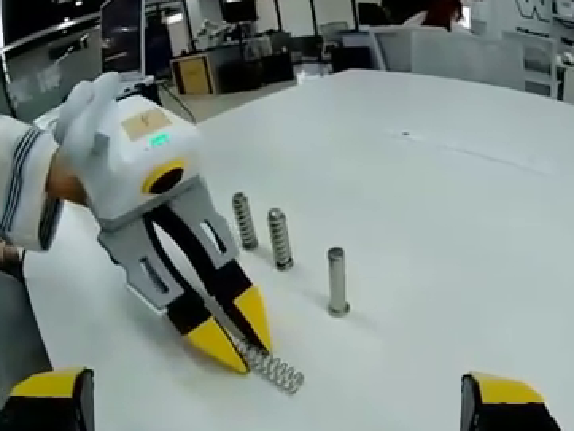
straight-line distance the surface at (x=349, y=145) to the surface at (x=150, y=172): 417 millimetres
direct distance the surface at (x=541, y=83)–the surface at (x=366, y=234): 2937 millimetres
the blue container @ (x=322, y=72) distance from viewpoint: Not in frame
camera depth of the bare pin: 232 millimetres
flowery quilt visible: No
